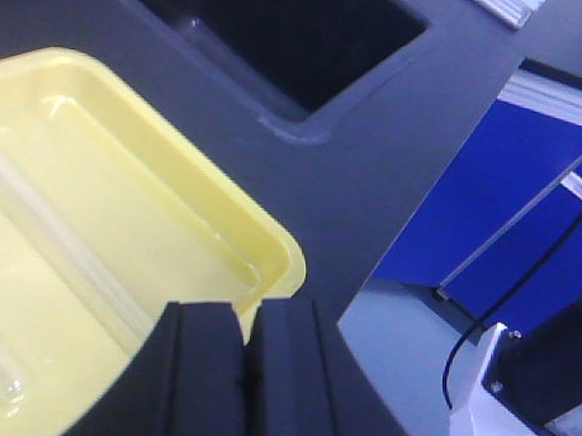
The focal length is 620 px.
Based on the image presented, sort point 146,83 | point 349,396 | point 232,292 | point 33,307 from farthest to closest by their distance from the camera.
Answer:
point 146,83 → point 232,292 → point 33,307 → point 349,396

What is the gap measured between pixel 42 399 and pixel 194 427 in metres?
0.278

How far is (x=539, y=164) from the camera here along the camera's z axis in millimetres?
1363

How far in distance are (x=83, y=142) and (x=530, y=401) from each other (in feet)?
1.284

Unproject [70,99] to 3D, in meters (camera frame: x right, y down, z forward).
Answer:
(-0.172, -0.093, 0.474)

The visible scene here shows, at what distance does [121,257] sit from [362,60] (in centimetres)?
73.7

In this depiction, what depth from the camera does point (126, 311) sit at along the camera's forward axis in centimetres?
38.5

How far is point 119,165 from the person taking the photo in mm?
464

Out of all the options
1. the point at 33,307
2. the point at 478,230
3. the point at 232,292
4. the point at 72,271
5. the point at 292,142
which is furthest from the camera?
the point at 478,230

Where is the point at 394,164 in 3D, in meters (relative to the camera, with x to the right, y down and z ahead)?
(0.107, -0.056, 0.653)

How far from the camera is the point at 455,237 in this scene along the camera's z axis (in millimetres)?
1558

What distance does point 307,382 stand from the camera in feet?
0.308

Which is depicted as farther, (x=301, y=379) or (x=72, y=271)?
(x=72, y=271)

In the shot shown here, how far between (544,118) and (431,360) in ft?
2.312

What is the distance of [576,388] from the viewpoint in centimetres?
47.2

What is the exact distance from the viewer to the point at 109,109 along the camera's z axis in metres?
0.468

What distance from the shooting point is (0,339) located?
1.098 feet

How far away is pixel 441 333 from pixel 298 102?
89.1cm

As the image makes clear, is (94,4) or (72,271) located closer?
(72,271)

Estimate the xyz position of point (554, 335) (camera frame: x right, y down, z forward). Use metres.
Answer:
(0.194, 0.086, 0.487)

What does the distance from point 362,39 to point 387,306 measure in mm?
864

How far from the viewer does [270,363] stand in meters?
0.097

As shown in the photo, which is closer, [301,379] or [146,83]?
[301,379]
